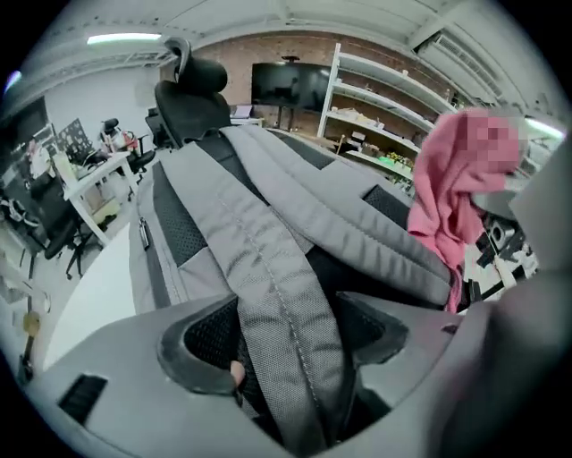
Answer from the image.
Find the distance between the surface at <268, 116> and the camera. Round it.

It's roughly 218 centimetres from the lens.

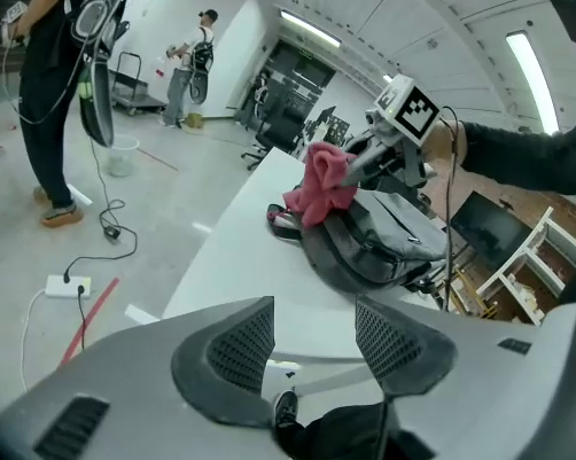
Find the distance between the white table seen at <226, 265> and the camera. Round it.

It's roughly 21 centimetres from the lens.

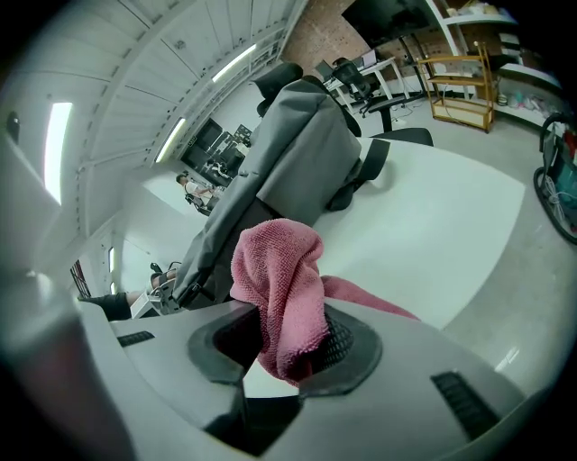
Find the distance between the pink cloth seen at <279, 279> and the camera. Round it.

It's roughly 7 centimetres from the lens.

